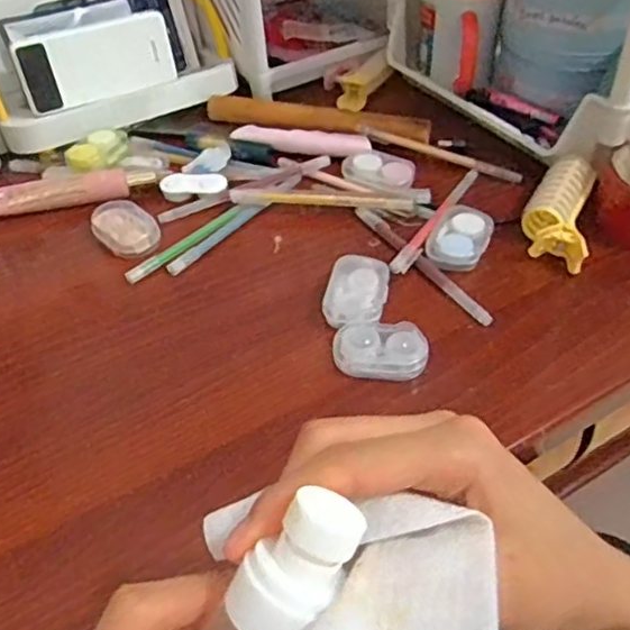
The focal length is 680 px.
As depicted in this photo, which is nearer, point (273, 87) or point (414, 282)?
point (414, 282)

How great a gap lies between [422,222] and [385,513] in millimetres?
353

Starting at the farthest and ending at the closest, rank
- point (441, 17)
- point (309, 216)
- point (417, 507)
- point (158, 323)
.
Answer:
point (441, 17) > point (309, 216) > point (158, 323) > point (417, 507)

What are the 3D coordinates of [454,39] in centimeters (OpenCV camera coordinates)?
(13.2, -26.1, 64.3)

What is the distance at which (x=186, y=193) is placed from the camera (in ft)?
1.860

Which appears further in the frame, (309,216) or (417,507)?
(309,216)

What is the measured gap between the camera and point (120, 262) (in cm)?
51.1

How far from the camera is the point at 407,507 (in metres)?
0.217

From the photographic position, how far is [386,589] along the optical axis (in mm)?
185

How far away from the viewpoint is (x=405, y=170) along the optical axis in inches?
22.01

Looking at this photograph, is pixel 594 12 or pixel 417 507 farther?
pixel 594 12

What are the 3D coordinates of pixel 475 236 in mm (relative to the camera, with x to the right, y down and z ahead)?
(118, -58, 500)

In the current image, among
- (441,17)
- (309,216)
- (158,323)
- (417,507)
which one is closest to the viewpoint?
(417,507)

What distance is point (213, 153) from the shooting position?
60.1 cm

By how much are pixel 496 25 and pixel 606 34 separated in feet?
0.397

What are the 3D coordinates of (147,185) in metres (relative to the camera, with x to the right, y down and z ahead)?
(-0.140, -0.108, 0.569)

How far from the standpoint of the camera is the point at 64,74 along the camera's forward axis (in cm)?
64.0

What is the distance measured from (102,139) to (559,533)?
508 mm

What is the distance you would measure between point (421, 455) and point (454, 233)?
0.318 meters

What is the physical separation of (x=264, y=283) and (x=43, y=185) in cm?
20.8

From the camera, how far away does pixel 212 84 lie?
2.192ft

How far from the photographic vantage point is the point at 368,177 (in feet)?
1.858

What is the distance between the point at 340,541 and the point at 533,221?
37.5 centimetres
